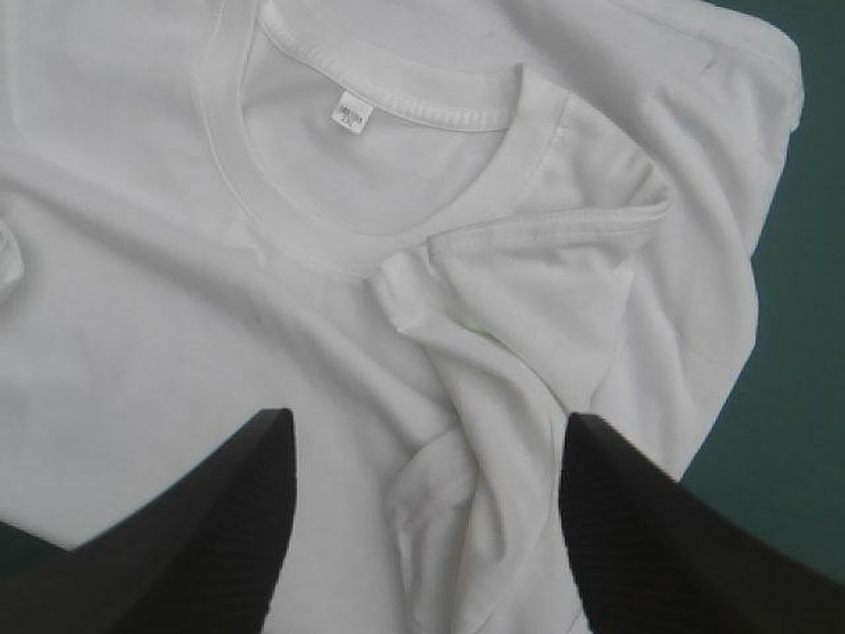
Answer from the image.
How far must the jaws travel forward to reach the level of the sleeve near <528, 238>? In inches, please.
6.4 inches more.
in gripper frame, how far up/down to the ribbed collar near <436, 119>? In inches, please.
Shift 1.5 inches up.
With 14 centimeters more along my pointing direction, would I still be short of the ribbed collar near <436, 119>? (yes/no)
Yes
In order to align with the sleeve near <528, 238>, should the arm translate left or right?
Going by the photo, right.
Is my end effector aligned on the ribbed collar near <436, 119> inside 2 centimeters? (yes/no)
No
